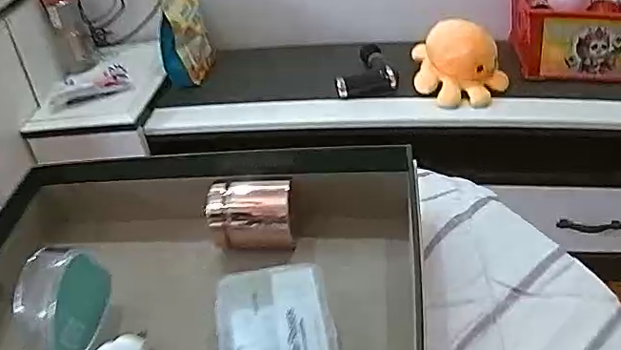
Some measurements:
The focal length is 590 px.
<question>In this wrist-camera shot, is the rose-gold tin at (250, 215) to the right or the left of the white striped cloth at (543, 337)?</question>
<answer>left</answer>
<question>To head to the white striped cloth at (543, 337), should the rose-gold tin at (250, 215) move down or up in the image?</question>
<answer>down</answer>
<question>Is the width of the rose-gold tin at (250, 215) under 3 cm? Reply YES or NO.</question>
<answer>NO</answer>
